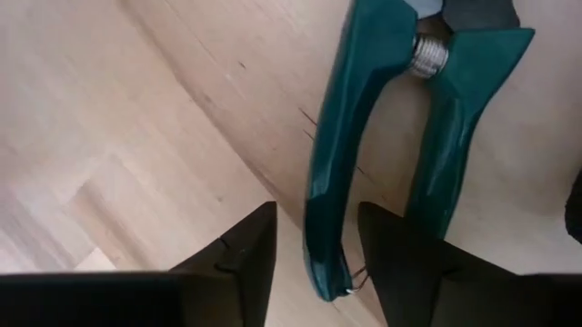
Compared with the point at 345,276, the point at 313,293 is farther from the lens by 0.9 inches.
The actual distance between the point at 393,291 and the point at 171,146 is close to 3.9 inches.
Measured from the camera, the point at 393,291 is 3.1 inches away.
